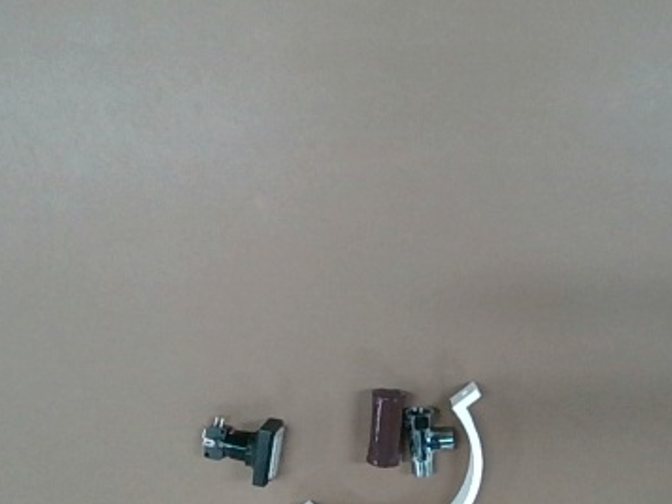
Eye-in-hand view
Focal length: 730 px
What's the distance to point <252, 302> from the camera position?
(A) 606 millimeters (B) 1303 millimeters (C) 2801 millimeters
(A) 606 millimeters
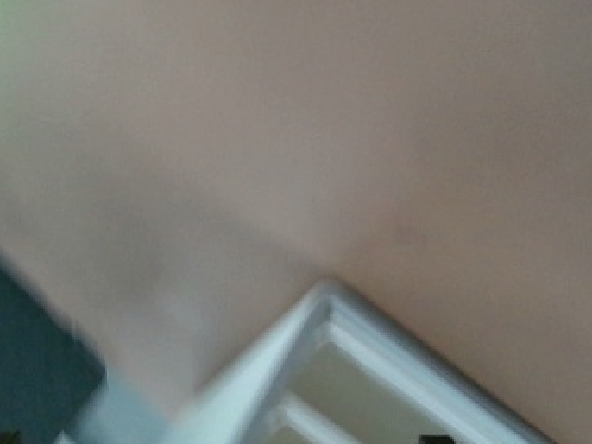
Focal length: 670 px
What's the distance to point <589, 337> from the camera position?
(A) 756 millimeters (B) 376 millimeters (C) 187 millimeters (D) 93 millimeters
(B) 376 millimeters
